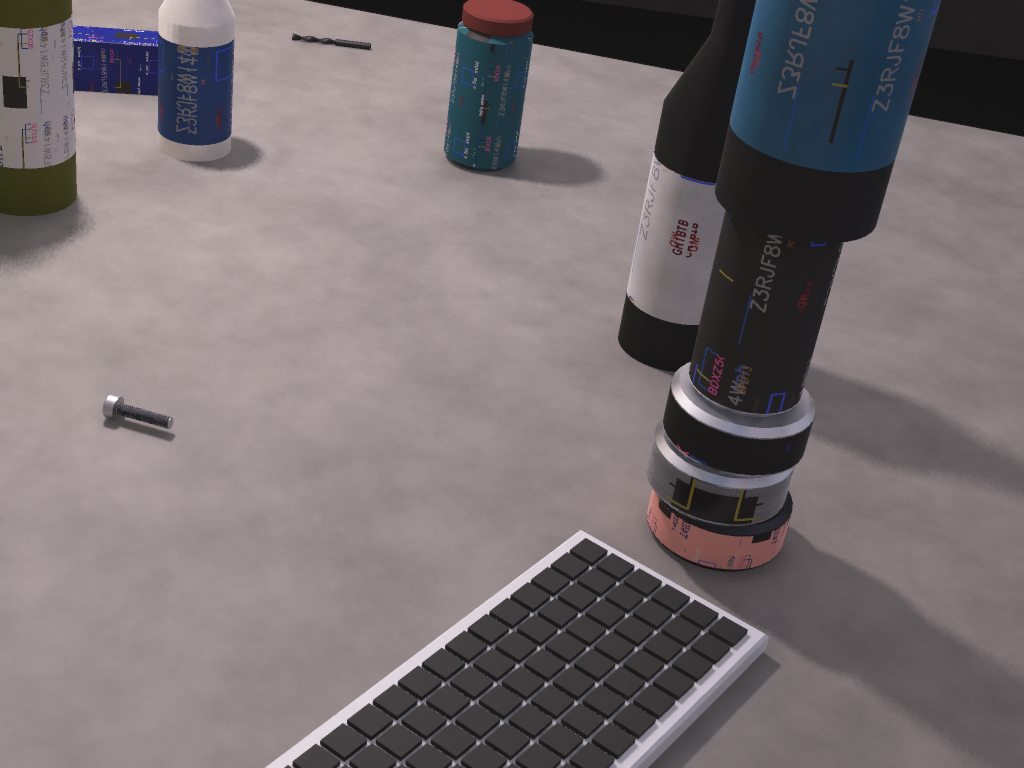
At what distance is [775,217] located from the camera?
2.552 ft

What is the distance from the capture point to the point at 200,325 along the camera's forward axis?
106.7 cm

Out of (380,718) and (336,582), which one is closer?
(380,718)

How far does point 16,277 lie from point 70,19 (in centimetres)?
19.7

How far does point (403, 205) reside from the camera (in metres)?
1.267

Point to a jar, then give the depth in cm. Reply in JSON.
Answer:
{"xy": [488, 84], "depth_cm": 129.3}

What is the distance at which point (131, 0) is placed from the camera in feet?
5.208

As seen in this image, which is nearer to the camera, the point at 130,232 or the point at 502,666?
the point at 502,666

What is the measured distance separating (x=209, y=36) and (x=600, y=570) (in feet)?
1.985

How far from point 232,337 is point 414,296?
0.492 feet

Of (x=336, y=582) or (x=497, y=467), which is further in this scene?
(x=497, y=467)

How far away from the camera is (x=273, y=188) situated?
49.69 inches

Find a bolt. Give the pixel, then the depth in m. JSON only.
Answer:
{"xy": [139, 414], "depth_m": 0.951}

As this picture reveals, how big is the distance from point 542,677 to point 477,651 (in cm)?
3.7

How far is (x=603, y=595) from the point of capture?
85.5 cm

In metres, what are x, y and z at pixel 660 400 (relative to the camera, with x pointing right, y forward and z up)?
(0.104, 1.063, -0.012)

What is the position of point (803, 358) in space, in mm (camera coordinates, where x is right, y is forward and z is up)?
(162, 847, 14)

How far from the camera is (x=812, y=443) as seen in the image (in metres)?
1.041

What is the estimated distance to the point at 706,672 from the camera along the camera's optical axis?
812 mm
